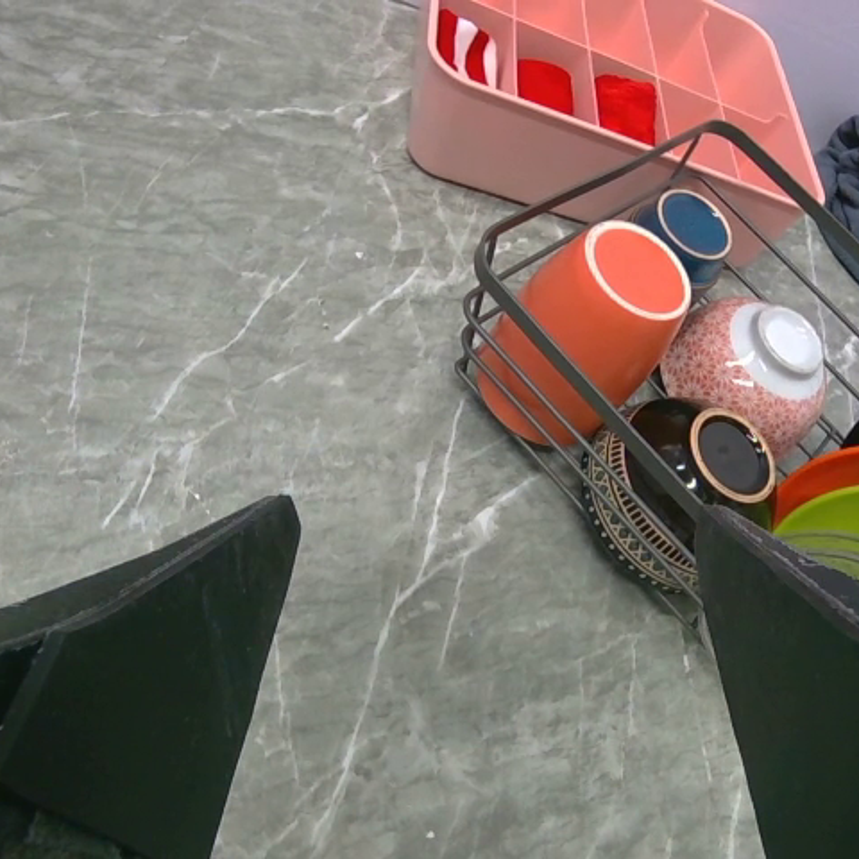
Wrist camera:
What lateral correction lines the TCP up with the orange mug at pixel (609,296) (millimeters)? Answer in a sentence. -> I'd say 42 mm to the right.
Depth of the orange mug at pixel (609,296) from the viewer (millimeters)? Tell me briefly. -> Roughly 307 mm from the viewpoint.
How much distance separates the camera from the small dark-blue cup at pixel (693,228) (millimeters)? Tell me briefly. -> Depth: 396 mm.
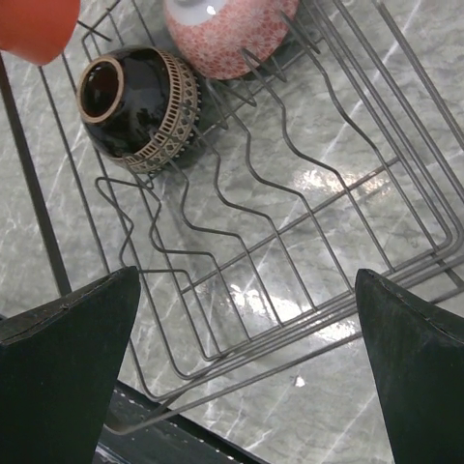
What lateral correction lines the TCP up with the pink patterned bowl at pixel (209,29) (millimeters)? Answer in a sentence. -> I'd say 32 mm to the left.
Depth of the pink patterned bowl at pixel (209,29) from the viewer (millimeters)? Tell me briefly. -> Roughly 273 mm from the viewpoint.
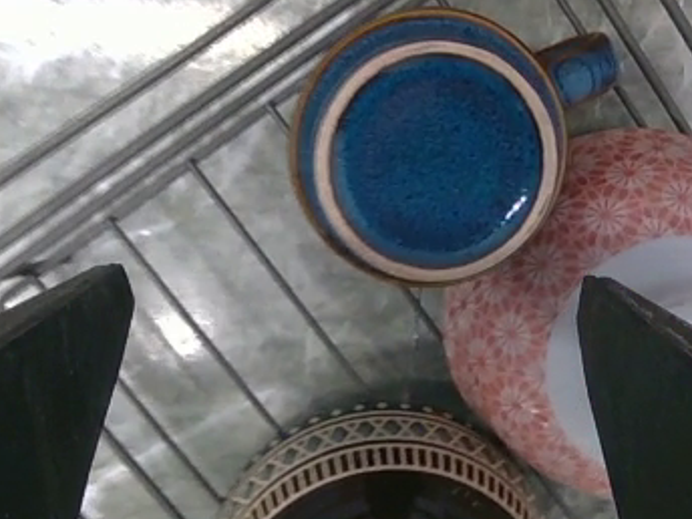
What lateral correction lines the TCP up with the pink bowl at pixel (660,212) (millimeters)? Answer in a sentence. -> I'd say 78 mm to the right.
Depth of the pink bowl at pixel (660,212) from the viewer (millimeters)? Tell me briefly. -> Roughly 206 mm from the viewpoint.
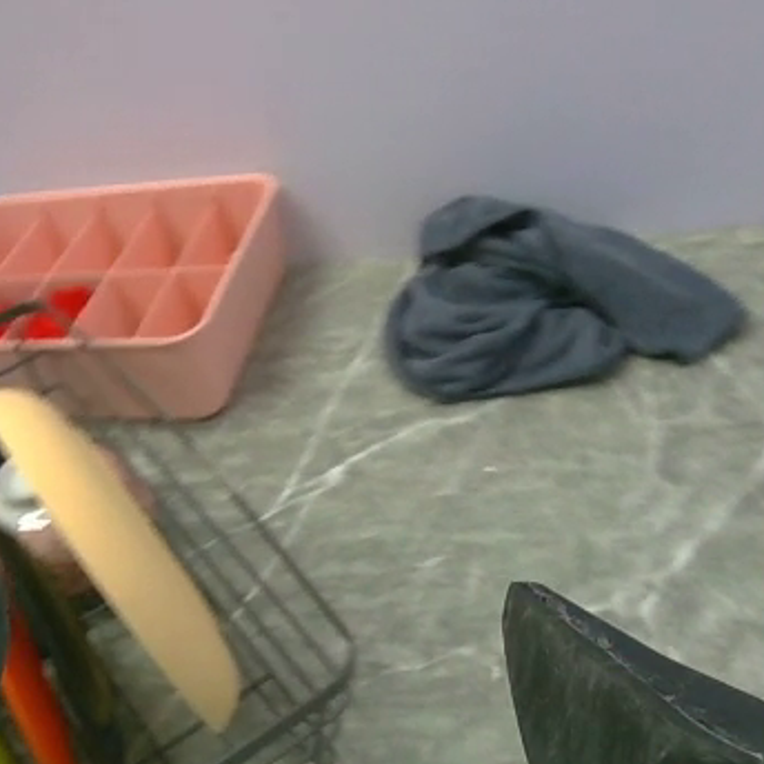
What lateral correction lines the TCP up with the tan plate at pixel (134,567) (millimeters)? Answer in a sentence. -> I'd say 54 mm to the left.
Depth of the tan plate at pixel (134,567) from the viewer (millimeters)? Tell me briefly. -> Roughly 347 mm from the viewpoint.
